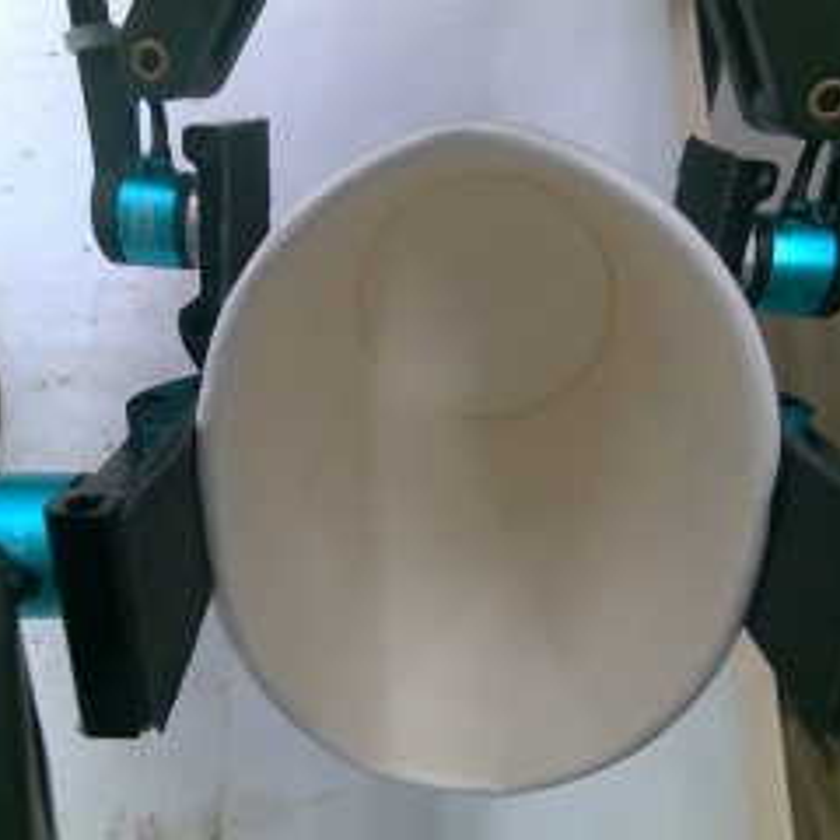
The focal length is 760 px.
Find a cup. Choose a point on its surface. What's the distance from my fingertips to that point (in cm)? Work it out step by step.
Where the fingertips would meet: at (457, 470), depth ≈ 11.4 cm
Cup: at (488, 474), depth ≈ 12.8 cm
Forward = object depth − fingertip depth = 12.8 − 11.4 = 1.4 cm
Right of the fingertips ≈ 0.6 cm
Down from the fingertips ≈ 0.2 cm
Distance = √(forward² + right² + down²) = √(1.4² + 0.6² + 0.2²) = 1.5 cm
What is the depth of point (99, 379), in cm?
23.7
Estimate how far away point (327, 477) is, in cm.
10.8
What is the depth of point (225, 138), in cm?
11.6
